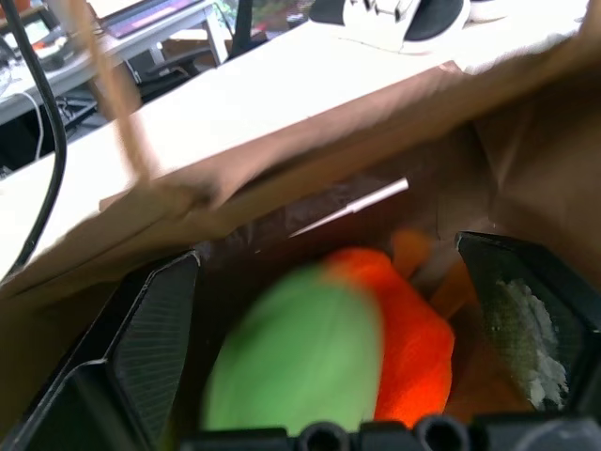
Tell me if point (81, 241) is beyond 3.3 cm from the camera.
yes
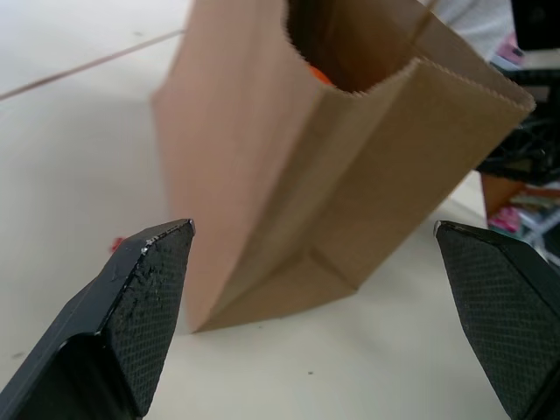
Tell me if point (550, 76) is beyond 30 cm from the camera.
no
